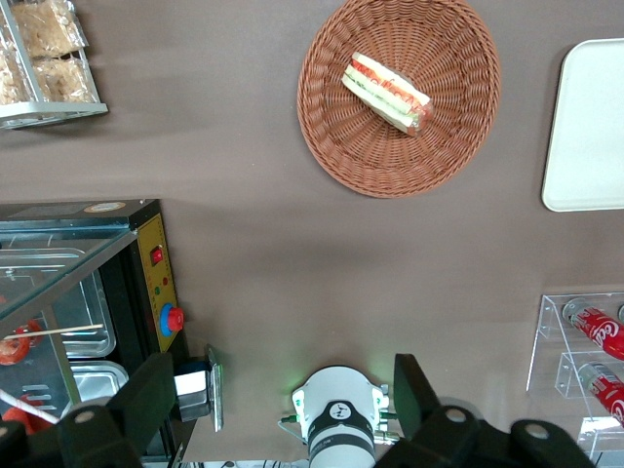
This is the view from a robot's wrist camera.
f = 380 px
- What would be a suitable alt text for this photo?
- A robot's overhead view of a table with a wrapped sandwich in a woven basket, a heater-like appliance and red drink bottles.
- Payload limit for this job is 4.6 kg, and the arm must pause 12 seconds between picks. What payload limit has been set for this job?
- 4.6 kg
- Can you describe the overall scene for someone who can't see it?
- A grey-brown tabletop is seen from above, with a wrapped sandwich in a round wicker basket near the top and a white tray at the right edge. On the left are a rack of packaged food and a black and yellow appliance with a clear cover, while red bottles sit in a clear holder at lower right. Black gripper parts and a white robotic device show along the bottom.
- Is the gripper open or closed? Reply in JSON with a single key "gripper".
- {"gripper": "open"}
- If you measured straight from pixel (37, 249) to pixel (521, 174) with a ruler, what would you get (m)? Reply in plain English.
- Pixel (37, 249) and pixel (521, 174) sit about 0.766 m from each other.
